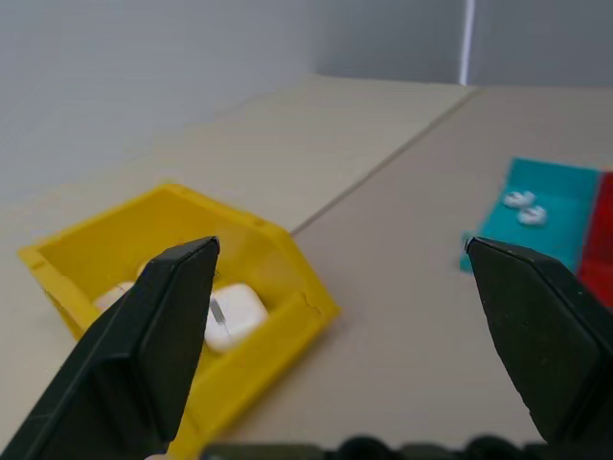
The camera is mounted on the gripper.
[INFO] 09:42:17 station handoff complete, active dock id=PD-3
which is deeper the spot at (306,395) or the yellow bin located at (288,288)
Tell me briefly. The yellow bin located at (288,288), it's more distant.
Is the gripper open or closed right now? Open.
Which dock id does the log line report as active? PD-3
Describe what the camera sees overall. Two dark gripper fingers reach in from the bottom over a pale, plain surface. On the left is a yellow bin holding white objects, and on the right is a teal tray with small white items next to something red. A plain grey-white backdrop fills the top of the view.
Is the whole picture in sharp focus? No, the background is blurry.
